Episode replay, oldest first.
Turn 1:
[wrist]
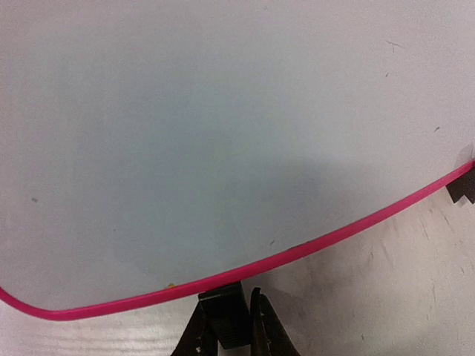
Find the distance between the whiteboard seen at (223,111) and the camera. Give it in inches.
2.7 inches
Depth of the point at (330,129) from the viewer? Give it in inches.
3.1 inches
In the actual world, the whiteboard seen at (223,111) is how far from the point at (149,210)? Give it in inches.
1.5 inches
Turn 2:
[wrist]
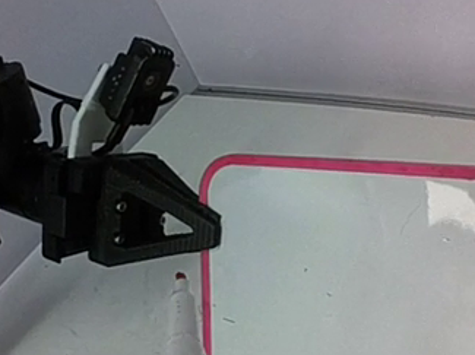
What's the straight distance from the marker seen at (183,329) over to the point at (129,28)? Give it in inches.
31.1 inches
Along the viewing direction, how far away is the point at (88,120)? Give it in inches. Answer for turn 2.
12.2 inches
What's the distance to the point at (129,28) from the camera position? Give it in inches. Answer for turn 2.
32.6 inches
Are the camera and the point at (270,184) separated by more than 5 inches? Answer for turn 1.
no
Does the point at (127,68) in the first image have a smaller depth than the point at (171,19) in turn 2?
yes
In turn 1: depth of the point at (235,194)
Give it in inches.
3.1 inches
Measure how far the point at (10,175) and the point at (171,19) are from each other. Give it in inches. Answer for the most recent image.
23.6 inches
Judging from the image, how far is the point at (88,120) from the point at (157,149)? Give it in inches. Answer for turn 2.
20.2 inches
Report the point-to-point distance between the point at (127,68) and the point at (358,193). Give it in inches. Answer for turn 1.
3.6 inches
